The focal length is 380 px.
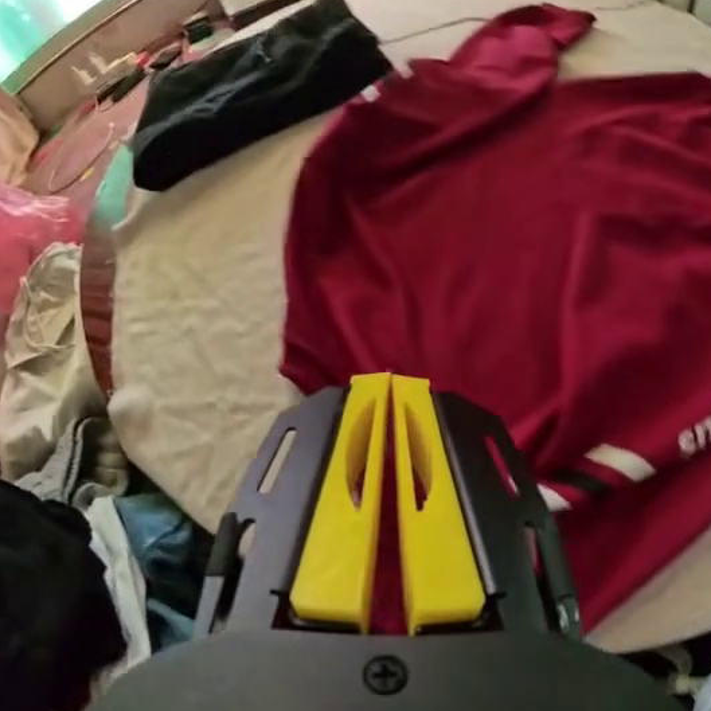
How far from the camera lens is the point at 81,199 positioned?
670 mm

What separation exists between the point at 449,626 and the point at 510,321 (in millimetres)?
210

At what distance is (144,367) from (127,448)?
70 millimetres

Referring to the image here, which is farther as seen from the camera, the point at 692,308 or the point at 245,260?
the point at 245,260

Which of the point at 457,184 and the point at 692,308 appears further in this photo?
the point at 457,184

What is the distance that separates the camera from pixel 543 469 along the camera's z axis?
0.18m

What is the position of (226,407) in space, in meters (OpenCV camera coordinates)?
(-0.095, 0.037, 0.268)

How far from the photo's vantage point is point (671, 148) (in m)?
0.26

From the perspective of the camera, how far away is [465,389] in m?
0.22

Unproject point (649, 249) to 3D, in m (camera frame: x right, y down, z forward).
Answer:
(0.218, -0.085, 0.224)

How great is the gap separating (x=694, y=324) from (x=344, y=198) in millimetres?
286

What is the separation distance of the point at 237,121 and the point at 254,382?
1.026 feet

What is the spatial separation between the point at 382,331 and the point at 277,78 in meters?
0.36

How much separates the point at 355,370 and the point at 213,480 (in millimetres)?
128

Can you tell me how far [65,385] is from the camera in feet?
1.23

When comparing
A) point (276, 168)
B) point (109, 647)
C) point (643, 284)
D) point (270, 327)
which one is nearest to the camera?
point (109, 647)

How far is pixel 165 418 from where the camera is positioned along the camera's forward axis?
0.912 feet

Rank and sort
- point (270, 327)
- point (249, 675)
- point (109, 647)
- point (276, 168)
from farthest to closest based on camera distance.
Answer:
point (276, 168)
point (270, 327)
point (109, 647)
point (249, 675)

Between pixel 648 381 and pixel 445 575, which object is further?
pixel 648 381

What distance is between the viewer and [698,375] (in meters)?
0.18

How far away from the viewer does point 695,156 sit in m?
0.25

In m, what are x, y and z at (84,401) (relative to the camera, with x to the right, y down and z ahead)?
(-0.304, 0.045, 0.361)

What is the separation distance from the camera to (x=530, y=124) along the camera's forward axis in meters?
0.30
